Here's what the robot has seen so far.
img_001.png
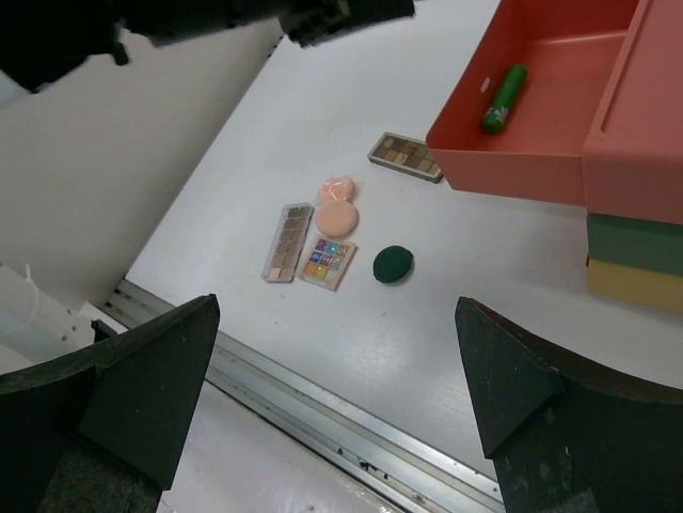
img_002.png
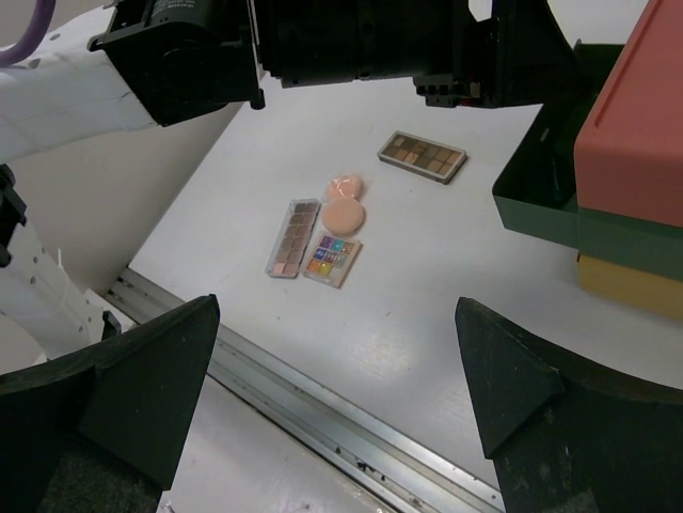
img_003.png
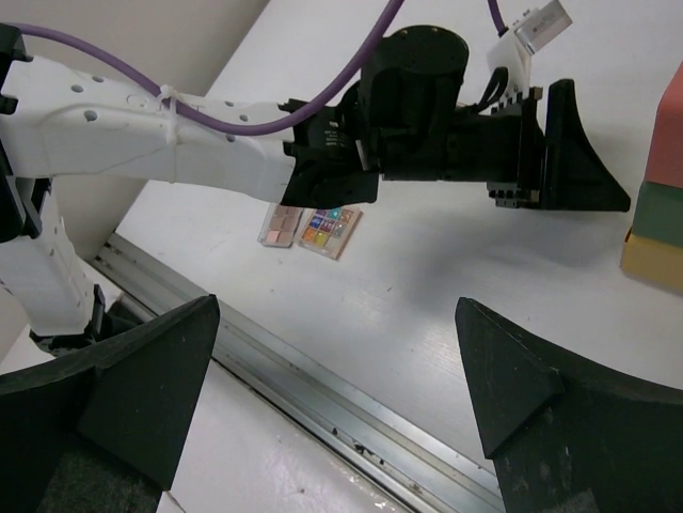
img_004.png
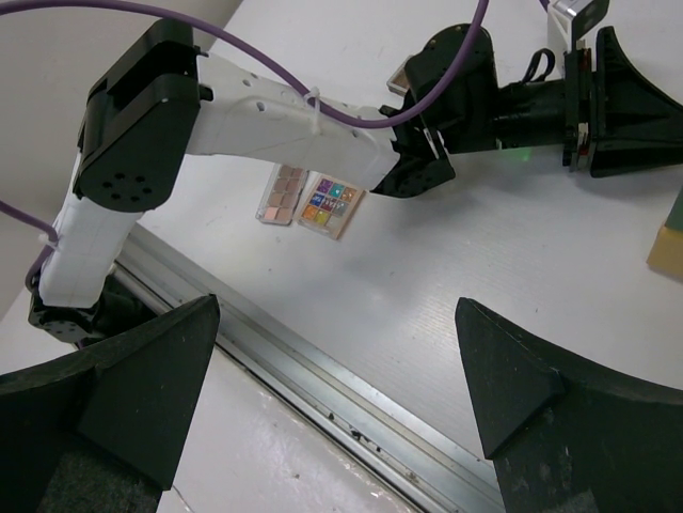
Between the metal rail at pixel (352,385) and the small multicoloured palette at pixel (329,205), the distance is 213 mm.
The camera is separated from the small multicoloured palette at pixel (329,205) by 512 mm.
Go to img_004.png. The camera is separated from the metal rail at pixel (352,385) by 420 mm.
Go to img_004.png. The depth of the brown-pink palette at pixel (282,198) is 549 mm.
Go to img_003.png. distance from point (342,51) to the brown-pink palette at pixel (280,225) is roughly 319 mm
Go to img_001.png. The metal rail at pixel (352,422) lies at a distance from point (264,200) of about 402 mm.
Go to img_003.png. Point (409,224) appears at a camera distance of 488 mm.
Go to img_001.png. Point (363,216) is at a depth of 596 mm.
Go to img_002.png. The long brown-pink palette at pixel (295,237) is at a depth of 631 mm.
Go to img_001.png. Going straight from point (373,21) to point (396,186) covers 302 mm.
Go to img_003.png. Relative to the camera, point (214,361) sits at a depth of 529 mm.
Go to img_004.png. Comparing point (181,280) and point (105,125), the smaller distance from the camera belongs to point (105,125).
